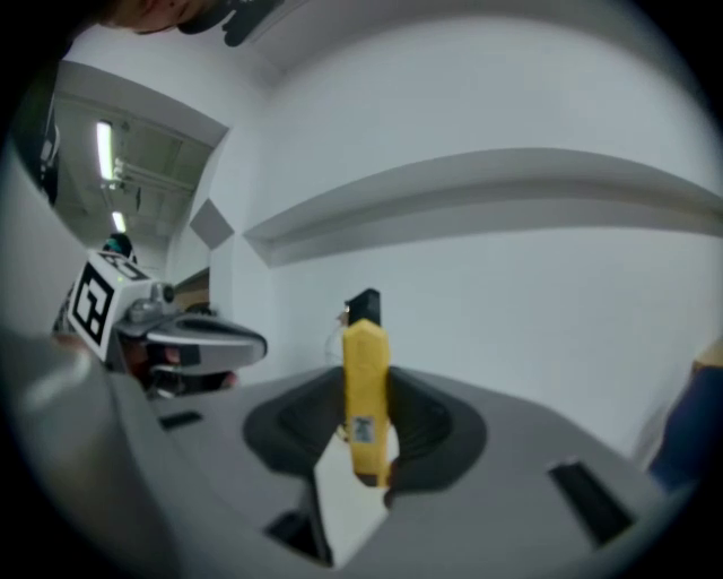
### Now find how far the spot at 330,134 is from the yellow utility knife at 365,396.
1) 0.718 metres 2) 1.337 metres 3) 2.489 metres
1) 0.718 metres

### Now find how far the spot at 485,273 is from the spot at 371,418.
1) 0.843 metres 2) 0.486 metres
2) 0.486 metres

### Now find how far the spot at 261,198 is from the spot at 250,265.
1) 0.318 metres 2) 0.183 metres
1) 0.318 metres

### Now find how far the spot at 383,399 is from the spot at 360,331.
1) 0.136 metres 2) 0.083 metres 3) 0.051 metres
3) 0.051 metres

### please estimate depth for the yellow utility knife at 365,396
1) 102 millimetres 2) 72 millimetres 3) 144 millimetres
1) 102 millimetres

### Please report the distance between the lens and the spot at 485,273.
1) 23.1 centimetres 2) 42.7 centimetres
2) 42.7 centimetres

